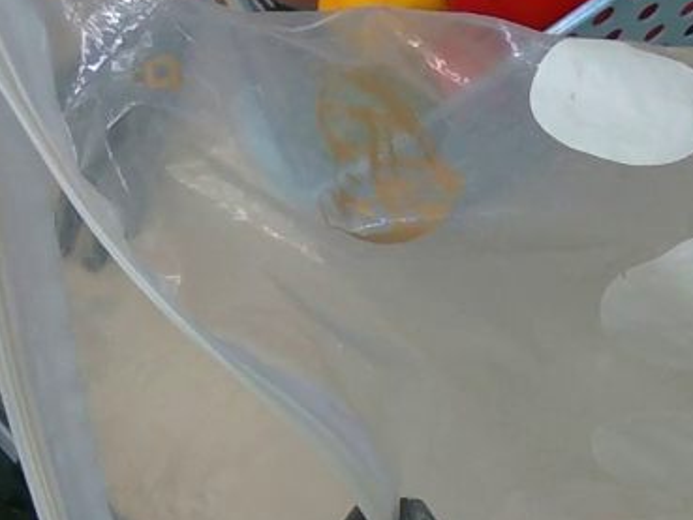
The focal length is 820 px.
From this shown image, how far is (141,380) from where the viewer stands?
0.434m

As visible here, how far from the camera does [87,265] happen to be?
0.474 m

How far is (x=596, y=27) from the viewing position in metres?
0.291

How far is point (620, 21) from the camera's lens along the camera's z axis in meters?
0.295

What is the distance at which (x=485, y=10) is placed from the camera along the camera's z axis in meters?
0.285

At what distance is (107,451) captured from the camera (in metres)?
0.432

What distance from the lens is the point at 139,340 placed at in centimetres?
44.1

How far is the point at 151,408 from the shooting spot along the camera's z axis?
426 mm
